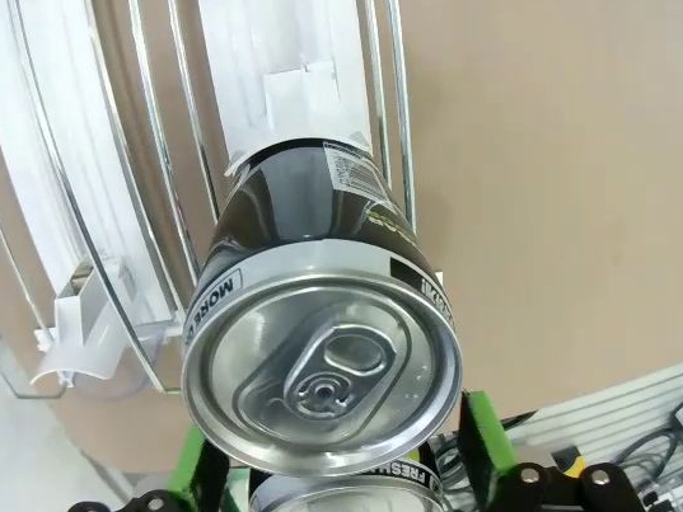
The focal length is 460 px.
1. Give the depth of pixel (196, 259) relative to the camera. (in m) Round it.
0.23 m
2. Is it the case that pixel (116, 198) is closer to the camera than pixel (681, 187)? Yes or no?
yes
3. I need to know which is nearer the camera, pixel (13, 28) or pixel (359, 332).
pixel (359, 332)
